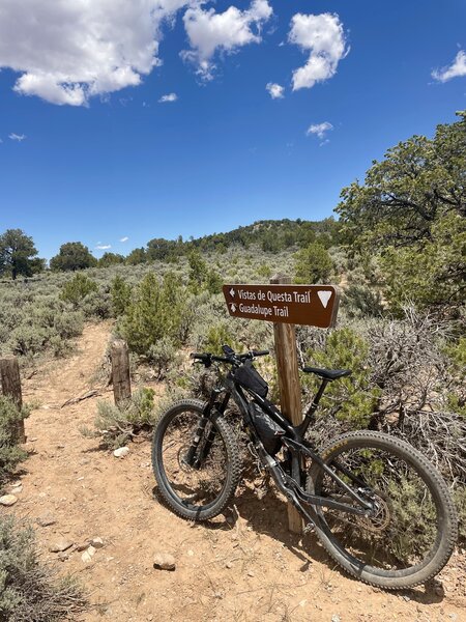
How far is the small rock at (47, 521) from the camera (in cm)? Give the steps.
Edges: (37, 523), (55, 517)
True span ≈ 16.2 cm
Span in pixels = √((55 − 37)² + (523 − 517)²) = 19 px
Focal length ≈ 370 px
Distance = focal length × true span ÷ span in pixels = 370 × 16.2 ÷ 19 = 315.5 cm
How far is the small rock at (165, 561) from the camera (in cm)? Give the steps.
Edges: (153, 562), (175, 562)
True span ≈ 15.6 cm
Span in pixels = 175 − 153 = 22 px
Distance = focal length × true span ÷ span in pixels = 370 × 15.6 ÷ 22 = 262.4 cm
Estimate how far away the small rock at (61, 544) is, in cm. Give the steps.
Edges: (51, 552), (71, 540)
True span ≈ 17.5 cm
Span in pixels = √((71 − 51)² + (552 − 540)²) = 23 px
Distance = focal length × true span ÷ span in pixels = 370 × 17.5 ÷ 23 = 281.5 cm
